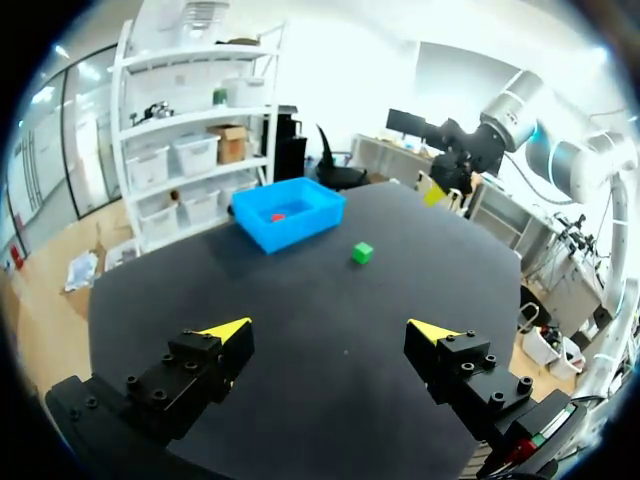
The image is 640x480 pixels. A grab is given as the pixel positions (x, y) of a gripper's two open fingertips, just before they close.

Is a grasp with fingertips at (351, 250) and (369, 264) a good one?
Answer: Yes

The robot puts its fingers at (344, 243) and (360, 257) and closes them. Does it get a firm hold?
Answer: No

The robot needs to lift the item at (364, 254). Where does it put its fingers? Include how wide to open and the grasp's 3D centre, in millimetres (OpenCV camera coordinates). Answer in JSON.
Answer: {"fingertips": [[351, 250], [371, 262]], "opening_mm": 52, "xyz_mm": [68, 24, 445]}

